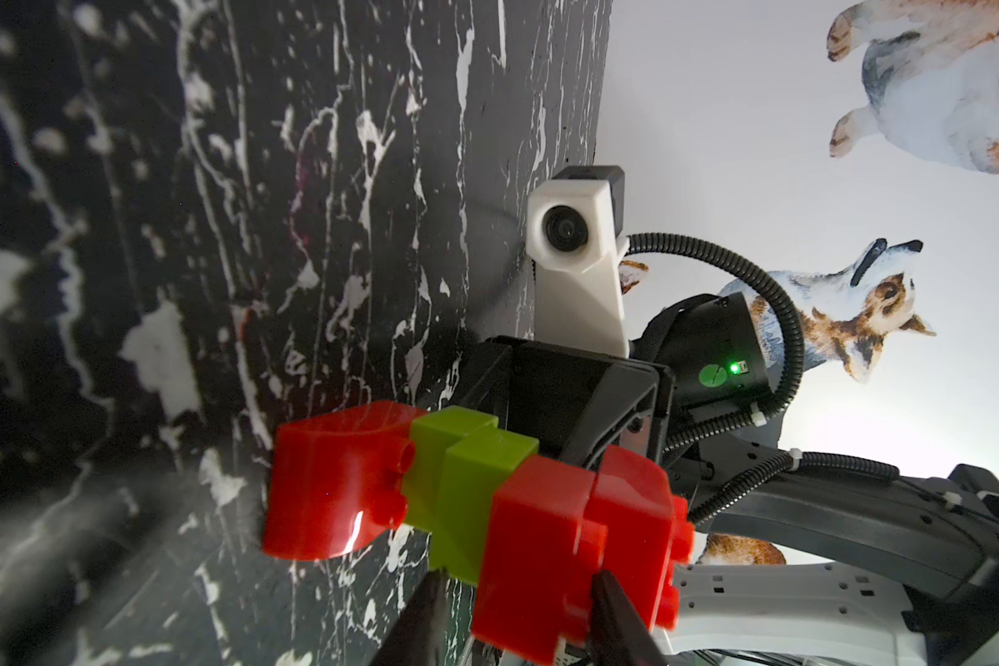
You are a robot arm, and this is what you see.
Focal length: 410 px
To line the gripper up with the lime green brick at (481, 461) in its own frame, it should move 0.9 cm to the left and 2.1 cm up.
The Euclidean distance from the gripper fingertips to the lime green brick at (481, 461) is 1 inch.
